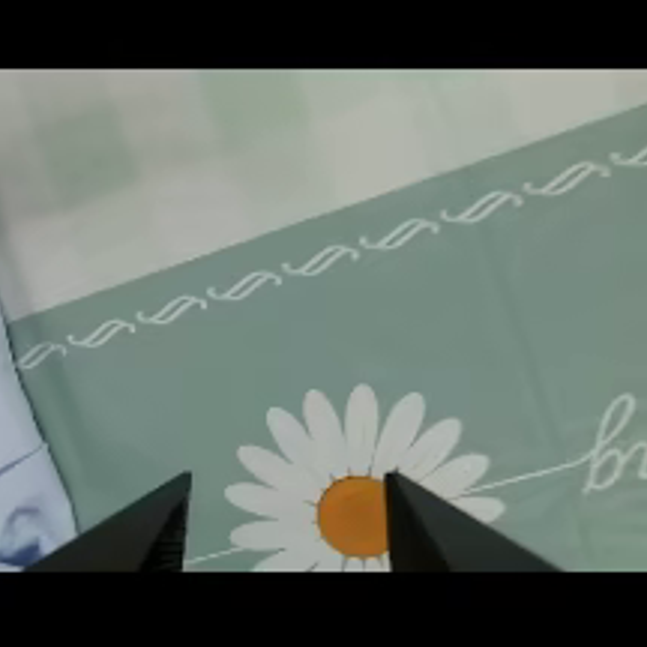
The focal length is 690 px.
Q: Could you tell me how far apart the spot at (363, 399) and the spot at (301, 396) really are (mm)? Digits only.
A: 28
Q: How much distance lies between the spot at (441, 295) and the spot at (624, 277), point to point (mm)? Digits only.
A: 75
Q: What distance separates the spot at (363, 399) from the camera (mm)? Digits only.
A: 304
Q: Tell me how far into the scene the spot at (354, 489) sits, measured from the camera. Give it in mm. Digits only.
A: 304
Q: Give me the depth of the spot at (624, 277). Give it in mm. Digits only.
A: 297
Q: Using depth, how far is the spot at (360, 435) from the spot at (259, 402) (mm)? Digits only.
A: 48
